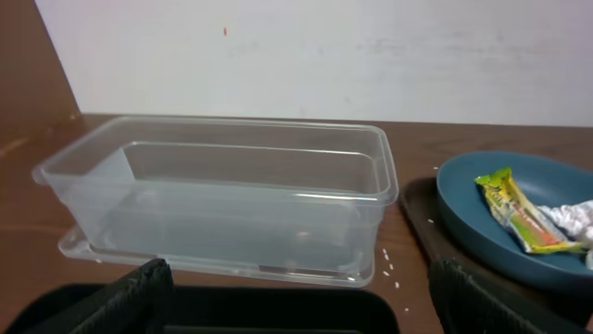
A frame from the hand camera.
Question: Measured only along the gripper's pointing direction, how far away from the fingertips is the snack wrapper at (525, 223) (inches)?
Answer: 7.4 in

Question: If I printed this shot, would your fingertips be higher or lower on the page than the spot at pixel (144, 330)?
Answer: higher

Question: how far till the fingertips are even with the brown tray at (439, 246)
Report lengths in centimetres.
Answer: 17.8 cm

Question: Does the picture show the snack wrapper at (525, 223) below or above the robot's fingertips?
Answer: above

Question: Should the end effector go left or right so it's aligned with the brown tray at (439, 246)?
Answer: right

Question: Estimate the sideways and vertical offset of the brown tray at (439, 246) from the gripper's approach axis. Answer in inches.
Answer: 5.9 in right and 5.6 in down

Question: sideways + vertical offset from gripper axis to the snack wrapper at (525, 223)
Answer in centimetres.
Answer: 24.1 cm right and 12.0 cm down

